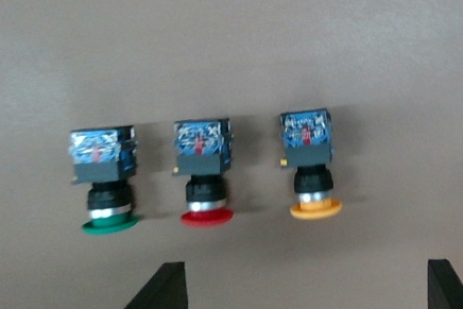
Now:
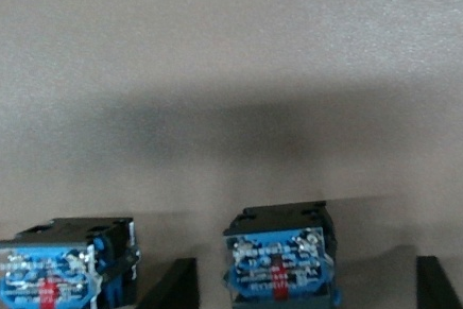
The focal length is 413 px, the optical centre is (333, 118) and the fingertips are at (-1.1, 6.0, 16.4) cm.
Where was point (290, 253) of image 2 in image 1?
[311, 122]
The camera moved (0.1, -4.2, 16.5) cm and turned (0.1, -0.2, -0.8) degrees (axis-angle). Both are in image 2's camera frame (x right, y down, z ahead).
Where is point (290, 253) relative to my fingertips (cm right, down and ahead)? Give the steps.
In image 1: (311, 122)
Lens distortion: small
Corrected for the turn = (311, 122) rotated by (-0.1, 0.2, 0.8) degrees = (312, 122)
Shift in y = 122 − 253 = -131 px
Pixels from centre = 122 − 118 = 4 px
Depth = (focal length × move down − pixels from centre × move ahead) ÷ shift = (413 × (-4.2) − 4 × 16.5) ÷ (-131) = (-1734.6 − 66) ÷ (-131) = -1800.6 ÷ (-131) = 13.7 cm
Right of the camera = (x − centre x) × depth ÷ focal length = (290 − 333) × 13.7 ÷ 413 = -1.4 cm
Down from the camera = (y − centre y) × depth ÷ focal length = (253 − 118) × 13.7 ÷ 413 = 4.5 cm
From the fingertips = (right, down, depth) − fingertips = (-1.4, 4.5, 13.7) − (-1.1, 6.0, 16.4) = (-0.3, -1.5, -2.7) cm
Between the fingers? maybe
